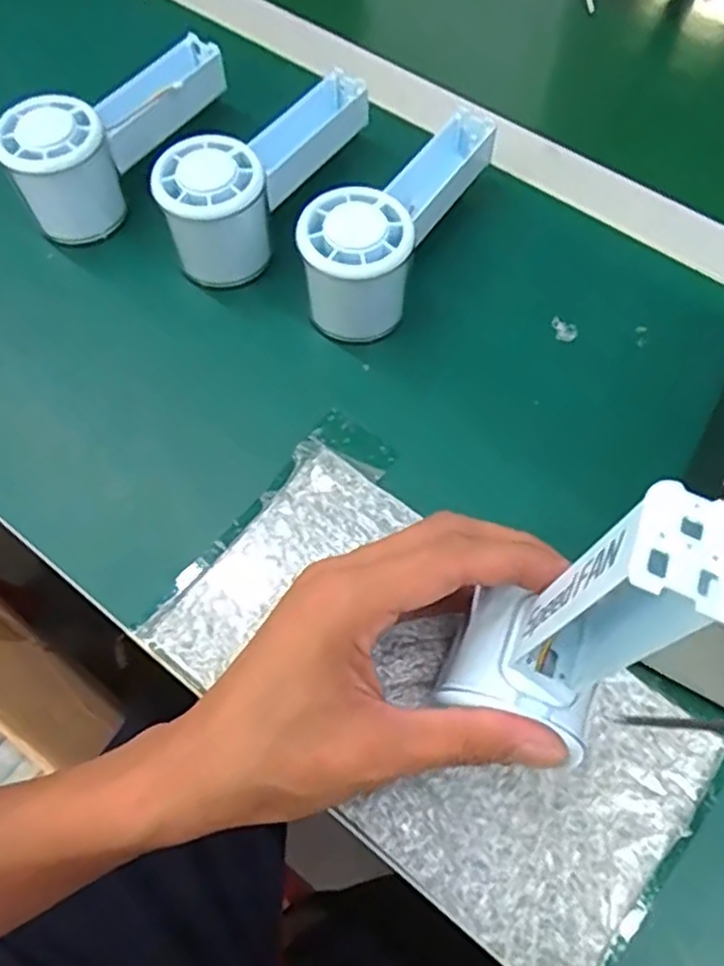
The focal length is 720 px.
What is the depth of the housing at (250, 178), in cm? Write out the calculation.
Edge pixels: (152, 198), (368, 98)
Real size ≈ 13.7 cm
Size in the image = √((368 - 152)² + (198 - 98)²) = 238 px
Distance = focal length × real size / size in the image = 720 × 13.7 / 238 = 41.4 cm
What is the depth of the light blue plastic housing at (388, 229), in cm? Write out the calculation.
Edge pixels: (465, 107), (332, 339)
Real size ≈ 14.8 cm
Size in the image = √((465 - 332)² + (339 - 107)²) = 267 px
Distance = focal length × real size / size in the image = 720 × 14.8 / 267 = 39.9 cm
